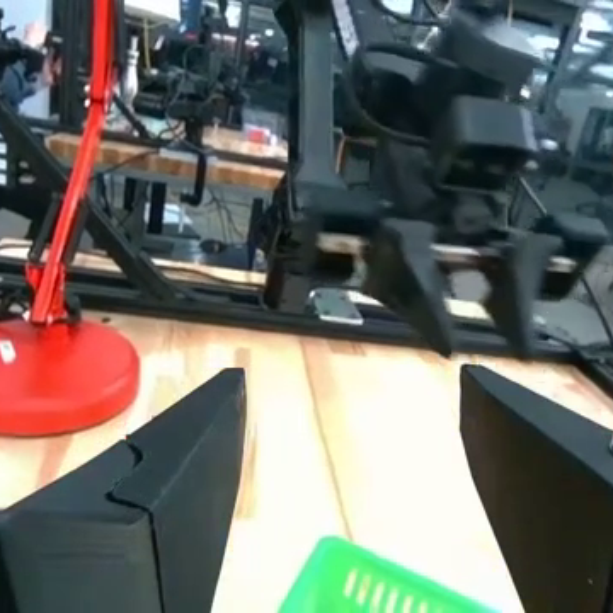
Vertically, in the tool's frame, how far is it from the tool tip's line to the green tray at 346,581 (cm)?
It's 16.6 centimetres down.
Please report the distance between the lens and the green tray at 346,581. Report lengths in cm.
Around 26.8 centimetres.
